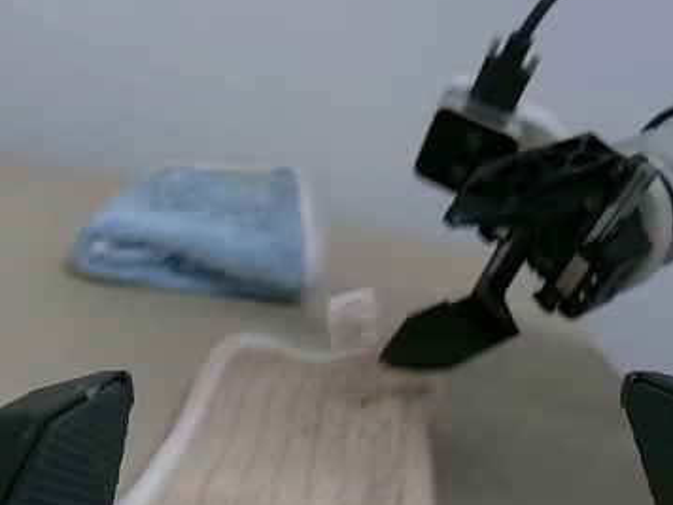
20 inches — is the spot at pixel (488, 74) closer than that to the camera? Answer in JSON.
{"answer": true}

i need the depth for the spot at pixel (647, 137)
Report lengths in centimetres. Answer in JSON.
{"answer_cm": 34.3}

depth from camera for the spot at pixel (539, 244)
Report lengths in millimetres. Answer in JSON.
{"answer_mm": 316}

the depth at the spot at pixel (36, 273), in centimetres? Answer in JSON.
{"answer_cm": 42.8}

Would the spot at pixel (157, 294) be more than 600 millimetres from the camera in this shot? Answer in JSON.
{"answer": false}

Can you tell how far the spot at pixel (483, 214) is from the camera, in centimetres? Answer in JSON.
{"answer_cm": 29.5}

